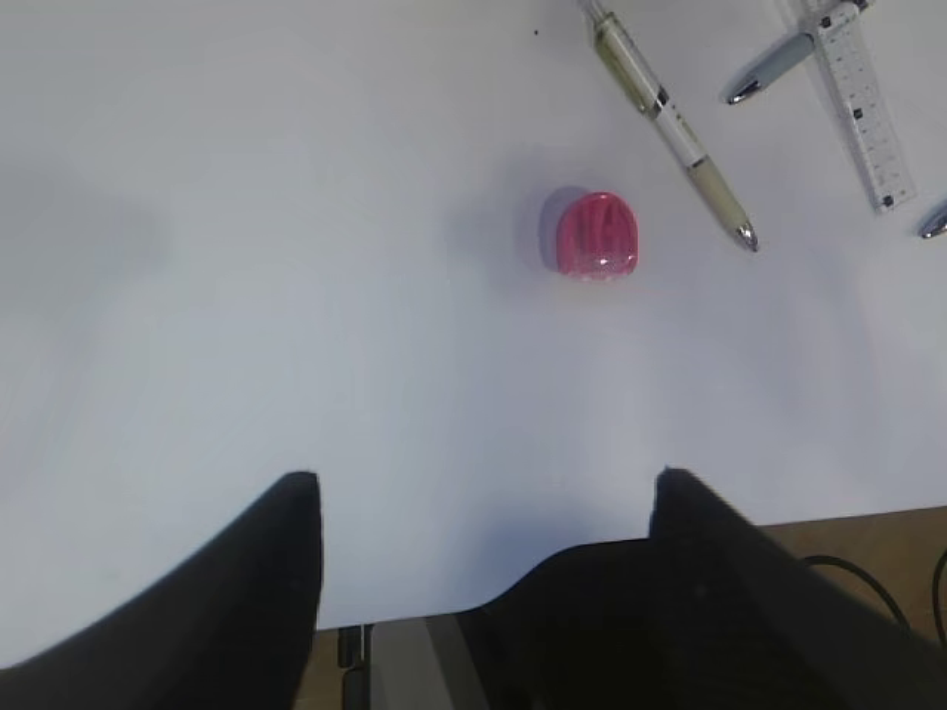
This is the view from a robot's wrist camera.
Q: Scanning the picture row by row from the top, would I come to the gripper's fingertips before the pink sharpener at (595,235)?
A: No.
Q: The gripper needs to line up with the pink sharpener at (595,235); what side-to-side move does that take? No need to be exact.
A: Maybe 5 centimeters to the right.
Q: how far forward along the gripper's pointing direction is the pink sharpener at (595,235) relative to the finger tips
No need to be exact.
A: The pink sharpener at (595,235) is 24 centimeters ahead.
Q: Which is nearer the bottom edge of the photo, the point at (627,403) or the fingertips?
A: The fingertips are closer to the bottom edge than the point at (627,403).
